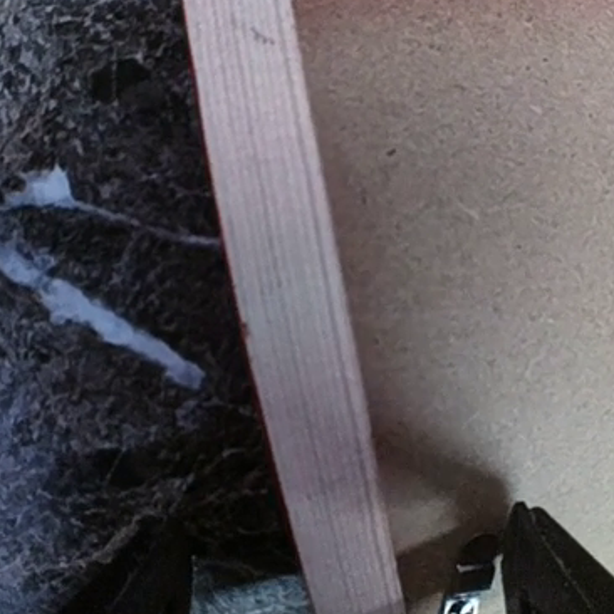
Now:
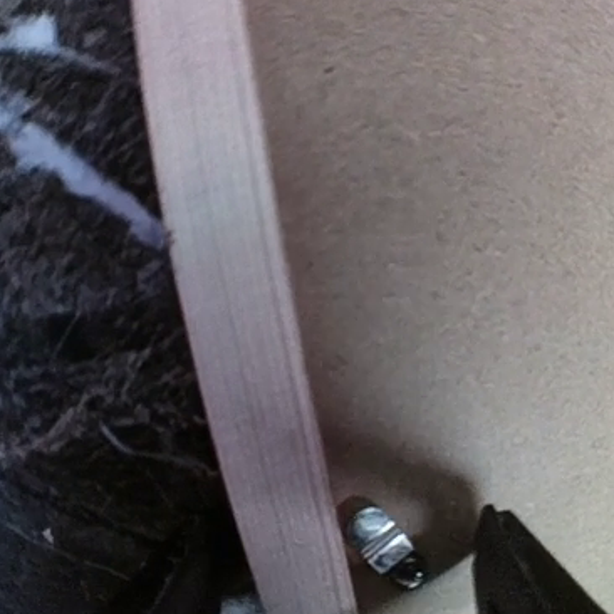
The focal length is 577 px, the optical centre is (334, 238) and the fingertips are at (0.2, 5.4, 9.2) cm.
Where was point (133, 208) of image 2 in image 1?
[166, 354]
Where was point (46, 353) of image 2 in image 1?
[97, 482]
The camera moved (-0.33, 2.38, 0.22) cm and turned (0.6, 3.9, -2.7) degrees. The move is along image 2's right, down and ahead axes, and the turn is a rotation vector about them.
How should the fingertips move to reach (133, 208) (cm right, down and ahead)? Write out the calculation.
In image 1: (166, 354)
Lens distortion: small
With the camera's turn undone = (166, 354) rotated by (-0.6, -3.9, 2.7) degrees = (116, 354)
Parallax in y = 354 − 208 = 146 px
Pixels from centre = 354 − 238 = 116 px
Depth = (focal length × move down − pixels from centre × move ahead) / parallax = (577 × 2.38 − 116 × 0.22) / 146 = (1373.26 − 25.52) / 146 = 1347.74 / 146 = 9.2 cm
Right of the camera = (x − centre x) × depth / focal length = (133 − 334) × 9.2 / 577 = -3.2 cm
Down from the camera = (y − centre y) × depth / focal length = (208 − 238) × 9.2 / 577 = -0.5 cm
Offset = (right, down, depth) − fingertips = (-3.2, -0.5, 9.2) − (0.2, 5.4, 9.2) = (-3.4, -5.9, 0.0) cm
Is that point where the fingertips would close? no
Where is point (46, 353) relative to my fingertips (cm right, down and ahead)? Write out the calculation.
In image 1: (97, 482)
Lens distortion: too large to triangulate
Estimated depth ≈ 8.6 cm
Right of the camera ≈ -4.8 cm
Down from the camera ≈ 1.9 cm
Offset = (right, down, depth) − fingertips = (-4.8, 1.9, 8.6) − (0.2, 5.4, 9.2) = (-5.0, -3.5, -0.6) cm
Is that point where the fingertips would close? no
